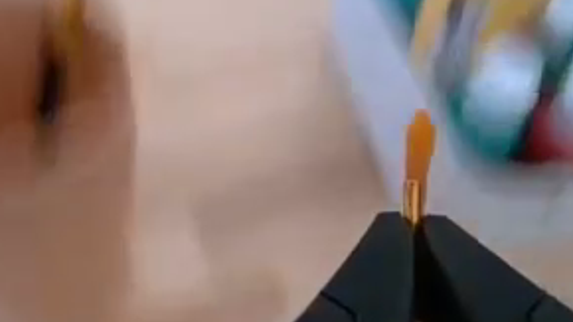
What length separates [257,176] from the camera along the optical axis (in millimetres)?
323

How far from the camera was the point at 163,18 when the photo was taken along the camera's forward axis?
379 mm

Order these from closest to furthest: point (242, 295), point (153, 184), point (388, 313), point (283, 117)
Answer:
1. point (388, 313)
2. point (242, 295)
3. point (153, 184)
4. point (283, 117)

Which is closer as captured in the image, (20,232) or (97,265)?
(20,232)

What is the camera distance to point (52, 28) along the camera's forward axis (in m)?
0.206

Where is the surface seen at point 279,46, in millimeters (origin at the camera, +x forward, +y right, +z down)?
(378, -3, -68)

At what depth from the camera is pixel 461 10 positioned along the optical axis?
247 millimetres

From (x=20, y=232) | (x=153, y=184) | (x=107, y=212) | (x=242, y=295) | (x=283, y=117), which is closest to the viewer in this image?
(x=20, y=232)

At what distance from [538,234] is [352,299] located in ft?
0.823

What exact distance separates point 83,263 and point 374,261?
0.170 meters

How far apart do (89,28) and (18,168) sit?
5.9 centimetres

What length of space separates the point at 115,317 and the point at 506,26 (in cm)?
19.8

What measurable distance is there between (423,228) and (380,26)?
209 millimetres

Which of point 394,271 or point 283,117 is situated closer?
point 394,271

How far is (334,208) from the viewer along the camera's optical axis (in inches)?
12.50

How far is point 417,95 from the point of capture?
0.265 m

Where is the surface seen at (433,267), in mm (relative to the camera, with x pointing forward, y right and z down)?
(84, 20, 14)

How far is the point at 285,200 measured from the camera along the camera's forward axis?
1.037ft

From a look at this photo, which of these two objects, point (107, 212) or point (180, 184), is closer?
point (107, 212)

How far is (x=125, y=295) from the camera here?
0.918 ft

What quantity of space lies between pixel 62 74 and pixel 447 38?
0.148 metres

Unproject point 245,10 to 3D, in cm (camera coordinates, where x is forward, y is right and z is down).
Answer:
(39.2, -2.4, -9.2)

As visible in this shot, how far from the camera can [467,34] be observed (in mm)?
252
